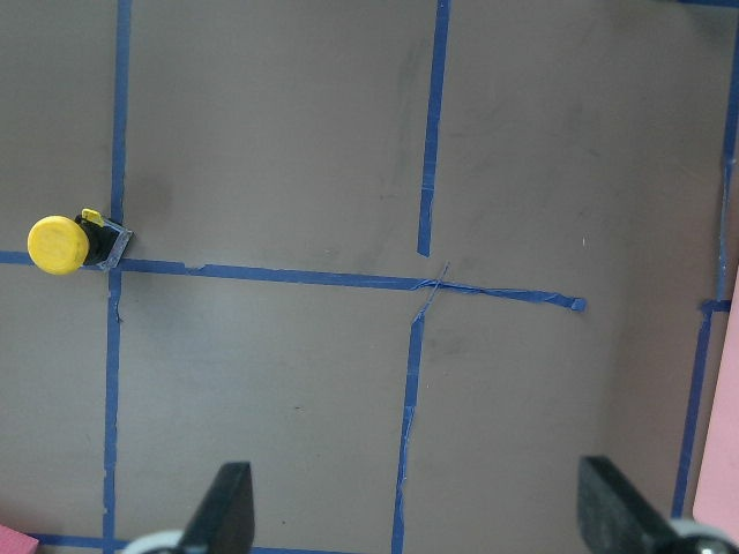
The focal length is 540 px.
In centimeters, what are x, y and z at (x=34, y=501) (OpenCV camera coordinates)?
(-27.9, 18.5, 44.2)

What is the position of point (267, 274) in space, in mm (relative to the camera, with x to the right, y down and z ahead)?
(-82, -4, 425)

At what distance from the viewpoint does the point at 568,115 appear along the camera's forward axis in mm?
416

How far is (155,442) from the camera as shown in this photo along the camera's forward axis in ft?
1.436

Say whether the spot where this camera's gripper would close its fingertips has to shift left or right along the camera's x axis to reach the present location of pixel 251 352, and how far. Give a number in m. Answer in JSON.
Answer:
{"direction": "left", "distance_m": 0.108}

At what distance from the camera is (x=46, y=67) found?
40.5 cm

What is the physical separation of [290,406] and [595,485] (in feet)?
1.085

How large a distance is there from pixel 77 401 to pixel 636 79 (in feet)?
1.676

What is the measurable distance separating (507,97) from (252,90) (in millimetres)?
196

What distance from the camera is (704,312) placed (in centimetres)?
43.4

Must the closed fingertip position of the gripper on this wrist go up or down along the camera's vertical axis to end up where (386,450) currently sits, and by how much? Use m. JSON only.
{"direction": "down", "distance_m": 0.084}

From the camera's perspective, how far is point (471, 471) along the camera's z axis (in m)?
0.444

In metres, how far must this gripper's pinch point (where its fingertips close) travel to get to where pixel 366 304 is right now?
0.271

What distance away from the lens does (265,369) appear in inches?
17.03

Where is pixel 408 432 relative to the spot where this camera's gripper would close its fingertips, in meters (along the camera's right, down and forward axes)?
(0.018, 0.068, 0.280)

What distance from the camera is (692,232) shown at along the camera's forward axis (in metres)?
0.427

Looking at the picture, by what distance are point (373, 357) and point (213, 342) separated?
0.129m

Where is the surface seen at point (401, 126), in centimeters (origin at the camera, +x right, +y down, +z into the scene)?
(2.3, -11.8, 41.4)

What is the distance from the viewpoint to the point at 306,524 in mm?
447

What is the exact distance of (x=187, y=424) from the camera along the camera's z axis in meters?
0.436

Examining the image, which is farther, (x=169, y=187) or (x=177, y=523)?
(x=177, y=523)

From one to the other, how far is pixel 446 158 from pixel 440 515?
11.54 inches

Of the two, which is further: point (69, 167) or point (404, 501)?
point (404, 501)

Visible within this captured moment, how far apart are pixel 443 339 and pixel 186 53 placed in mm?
298
